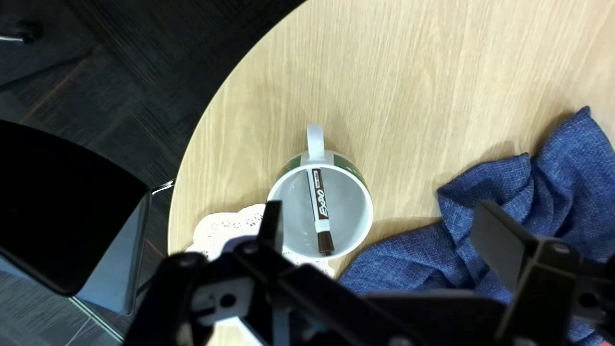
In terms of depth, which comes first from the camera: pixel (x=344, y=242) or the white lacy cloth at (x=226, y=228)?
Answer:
pixel (x=344, y=242)
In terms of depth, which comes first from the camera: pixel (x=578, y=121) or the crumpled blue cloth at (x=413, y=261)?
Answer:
pixel (x=578, y=121)
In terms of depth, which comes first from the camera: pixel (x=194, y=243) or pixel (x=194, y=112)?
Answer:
pixel (x=194, y=243)
